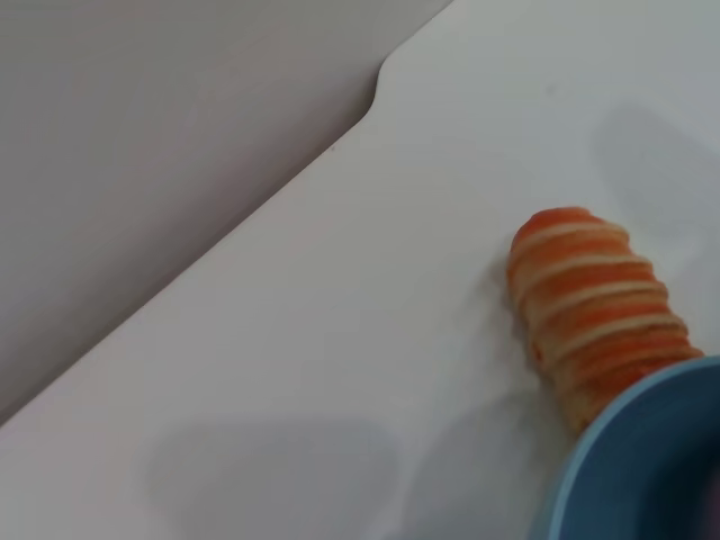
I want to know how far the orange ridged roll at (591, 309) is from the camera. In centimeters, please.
29.2 cm

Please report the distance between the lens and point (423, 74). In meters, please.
0.436 m

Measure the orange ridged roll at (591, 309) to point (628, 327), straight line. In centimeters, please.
1.6 cm

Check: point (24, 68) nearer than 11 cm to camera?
no

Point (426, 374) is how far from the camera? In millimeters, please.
320 mm

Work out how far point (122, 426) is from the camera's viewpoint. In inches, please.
12.3 in

